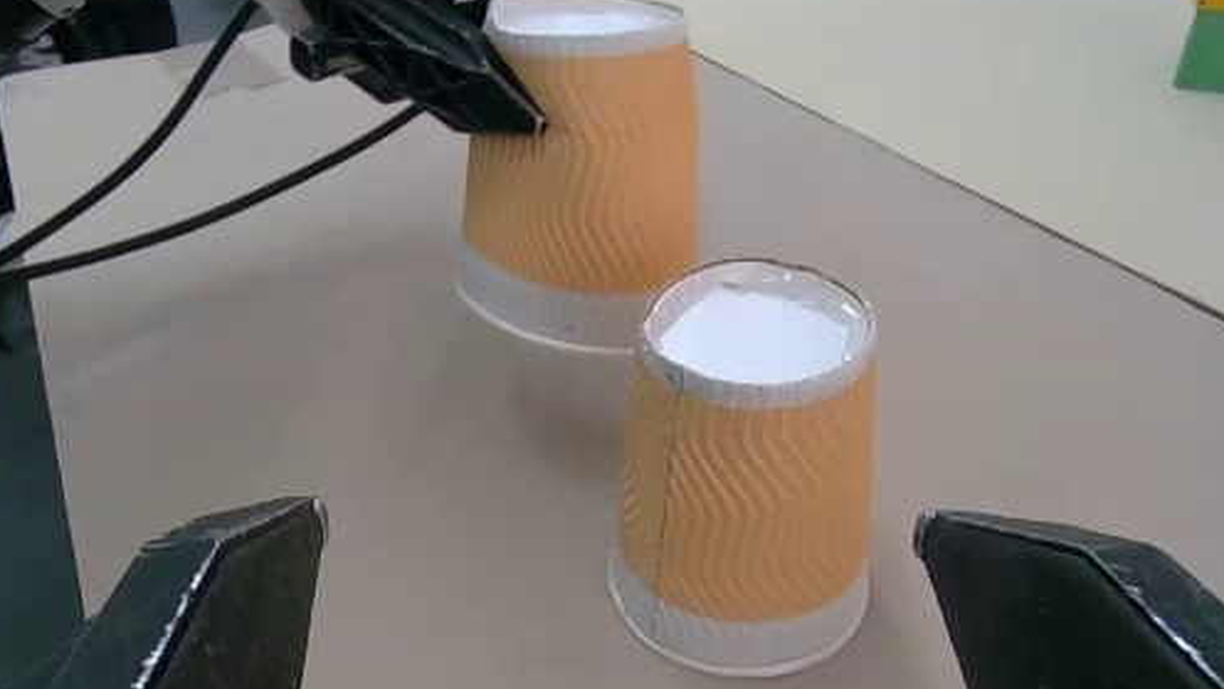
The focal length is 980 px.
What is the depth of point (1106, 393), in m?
0.318
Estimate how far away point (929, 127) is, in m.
0.484
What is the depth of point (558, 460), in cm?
31.2
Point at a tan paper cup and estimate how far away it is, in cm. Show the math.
Location: (739, 571)
Endpoints: (734, 676), (755, 264)
Size in the image = sqrt((755 - 734)**2 + (676 - 264)**2) = 413 px
Physical size ~ 10.3 cm
Depth = focal length * physical size / size in the image = 980 * 10.3 / 413 = 24.4 cm
